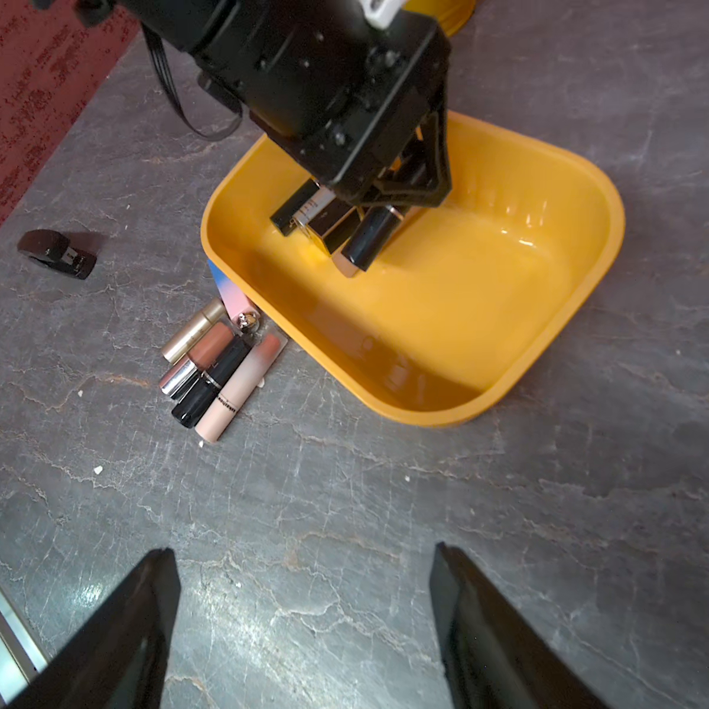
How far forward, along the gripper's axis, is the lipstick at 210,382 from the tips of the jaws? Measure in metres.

Close to 0.201 m.

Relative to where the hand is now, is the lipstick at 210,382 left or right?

Left, I think.

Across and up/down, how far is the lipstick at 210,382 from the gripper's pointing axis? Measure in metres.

You'd move 0.071 m left and 0.073 m down.

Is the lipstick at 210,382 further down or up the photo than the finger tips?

In the photo, the lipstick at 210,382 appears further up.

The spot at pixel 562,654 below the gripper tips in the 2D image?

Yes.

